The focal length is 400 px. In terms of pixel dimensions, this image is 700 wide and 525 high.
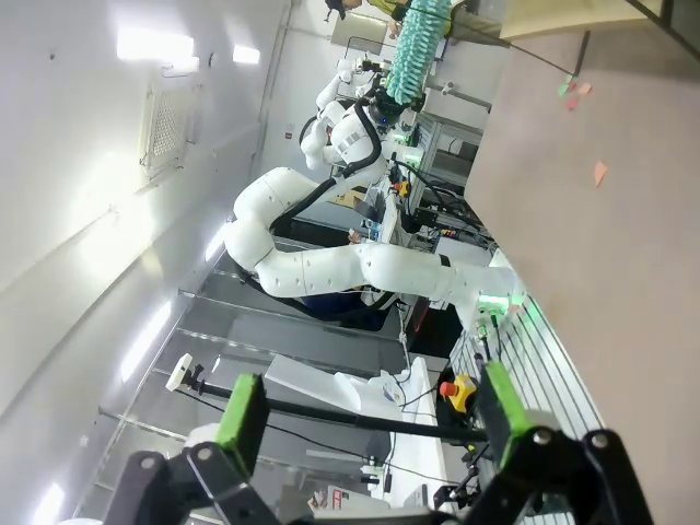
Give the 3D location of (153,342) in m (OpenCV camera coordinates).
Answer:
(-1.807, 0.663, 3.199)

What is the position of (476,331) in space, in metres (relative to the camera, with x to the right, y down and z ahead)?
(0.309, 0.160, 0.968)

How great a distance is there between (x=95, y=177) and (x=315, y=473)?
94.80 inches

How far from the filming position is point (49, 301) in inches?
65.52

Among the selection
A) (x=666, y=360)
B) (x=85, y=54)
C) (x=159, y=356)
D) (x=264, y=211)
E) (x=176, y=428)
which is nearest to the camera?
(x=666, y=360)

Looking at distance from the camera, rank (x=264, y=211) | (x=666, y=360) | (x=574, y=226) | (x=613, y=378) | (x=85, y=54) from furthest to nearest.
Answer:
(x=85, y=54) > (x=264, y=211) > (x=574, y=226) > (x=613, y=378) > (x=666, y=360)

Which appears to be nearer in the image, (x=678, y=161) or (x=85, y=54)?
(x=678, y=161)

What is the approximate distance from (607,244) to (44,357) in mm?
2393

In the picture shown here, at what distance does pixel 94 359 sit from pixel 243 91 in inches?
129.14

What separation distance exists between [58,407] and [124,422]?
0.60 m

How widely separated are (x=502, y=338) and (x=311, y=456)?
7.281 ft

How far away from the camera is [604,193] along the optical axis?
18.41 inches

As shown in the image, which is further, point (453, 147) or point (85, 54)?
point (453, 147)

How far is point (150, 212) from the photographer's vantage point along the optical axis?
270.2 centimetres

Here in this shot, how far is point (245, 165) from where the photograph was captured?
200.23 inches

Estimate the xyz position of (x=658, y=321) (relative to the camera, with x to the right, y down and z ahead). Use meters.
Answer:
(0.325, 0.056, 0.333)

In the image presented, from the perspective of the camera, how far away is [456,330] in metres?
2.33

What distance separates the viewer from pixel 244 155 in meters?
4.92

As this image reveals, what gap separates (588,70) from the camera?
521 millimetres

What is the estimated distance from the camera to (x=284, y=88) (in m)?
5.26

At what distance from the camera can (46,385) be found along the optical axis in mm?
1686

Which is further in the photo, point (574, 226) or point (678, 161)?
point (574, 226)

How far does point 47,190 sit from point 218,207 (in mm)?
2832
